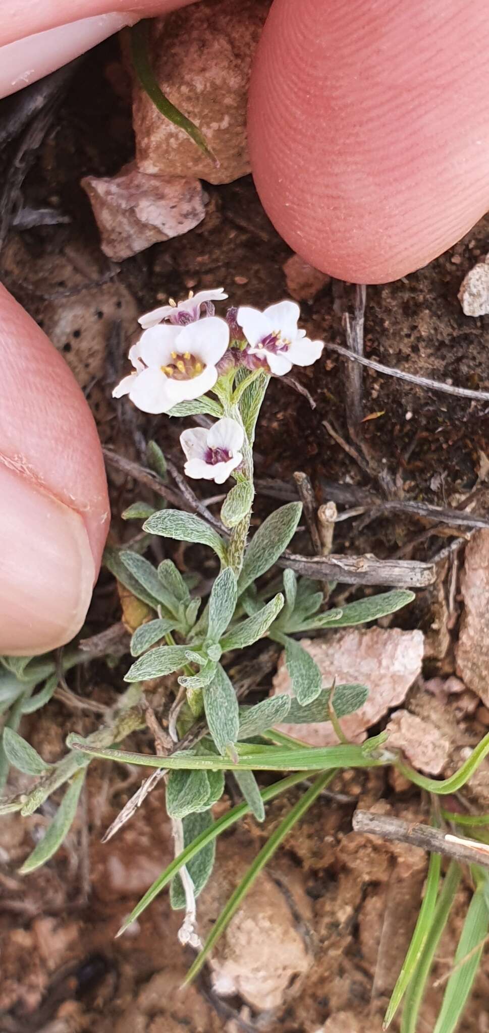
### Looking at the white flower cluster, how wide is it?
It measures about 0.5 in.

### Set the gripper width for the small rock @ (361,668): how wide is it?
Approximately 0.3 in.

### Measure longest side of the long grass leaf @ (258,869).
I'd guess 0.9 in.

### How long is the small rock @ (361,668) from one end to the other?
Around 0.6 in, longest side.

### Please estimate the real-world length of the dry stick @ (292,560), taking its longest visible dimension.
Estimated 1.2 in.

